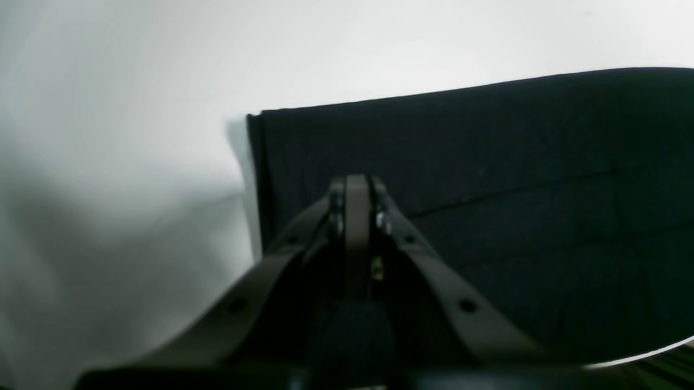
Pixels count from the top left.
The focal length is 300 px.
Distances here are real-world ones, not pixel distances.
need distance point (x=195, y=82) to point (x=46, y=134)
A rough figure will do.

~12 cm

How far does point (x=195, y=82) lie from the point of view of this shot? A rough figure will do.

21 cm or so.

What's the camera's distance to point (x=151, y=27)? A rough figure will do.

It's roughly 22 cm from the lens.

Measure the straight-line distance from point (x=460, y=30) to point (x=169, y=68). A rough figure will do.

Around 21 cm, point to point.

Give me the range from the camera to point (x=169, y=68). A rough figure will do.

Depth: 21 cm.

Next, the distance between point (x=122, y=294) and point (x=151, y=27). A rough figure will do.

My estimate is 20 cm.

